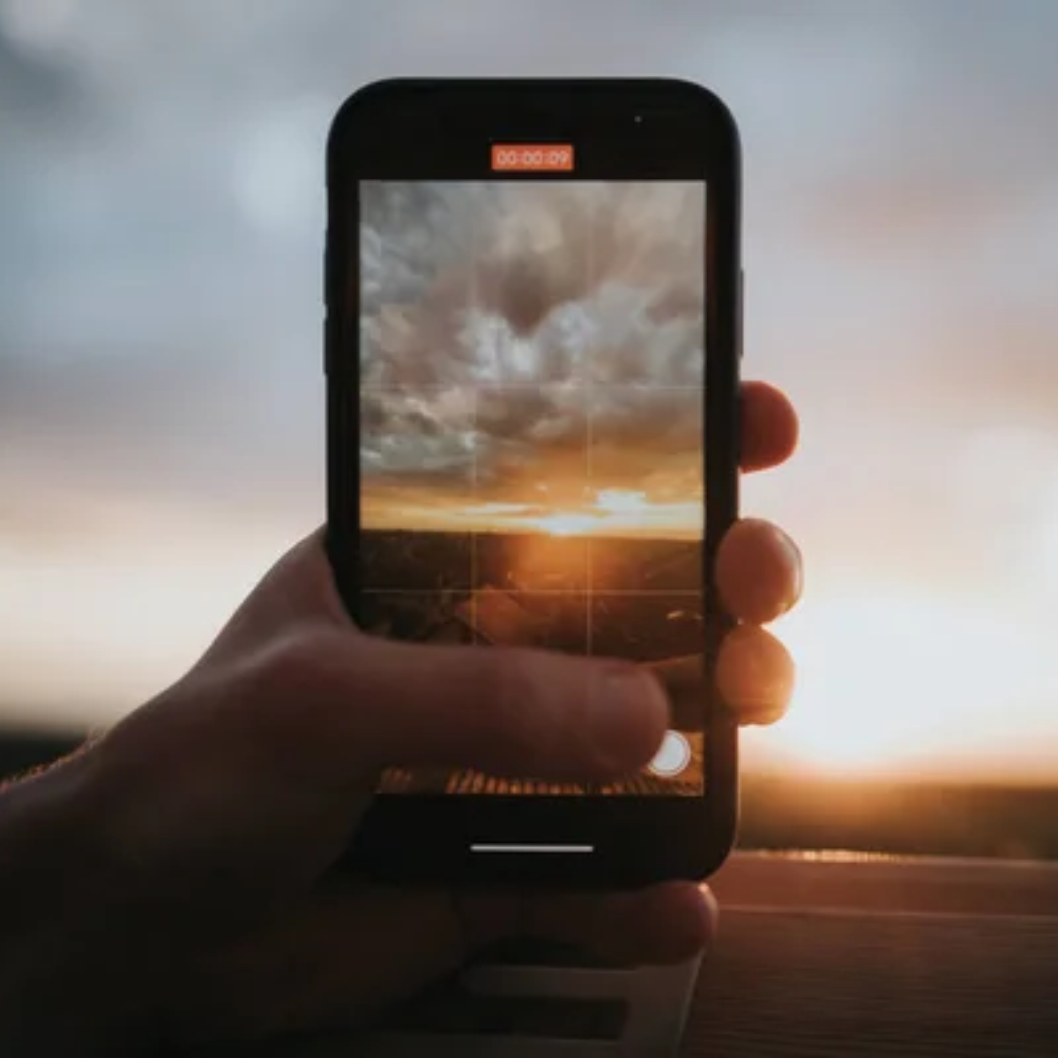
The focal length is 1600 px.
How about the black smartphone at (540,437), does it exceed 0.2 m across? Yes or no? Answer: no
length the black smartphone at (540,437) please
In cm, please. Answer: 14.9 cm
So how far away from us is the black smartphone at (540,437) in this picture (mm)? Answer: 294 mm
